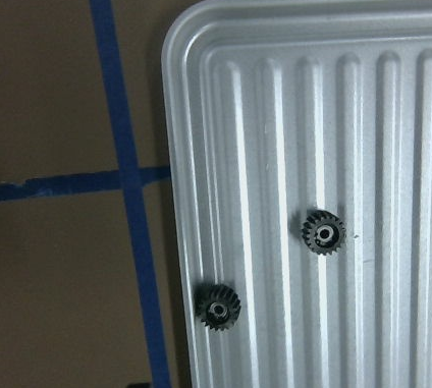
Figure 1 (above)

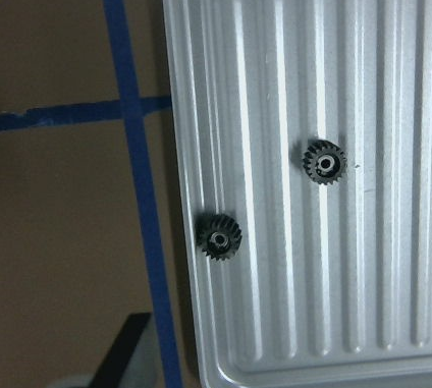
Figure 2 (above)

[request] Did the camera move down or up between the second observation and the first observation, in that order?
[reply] Up.
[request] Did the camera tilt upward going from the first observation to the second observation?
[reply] No.
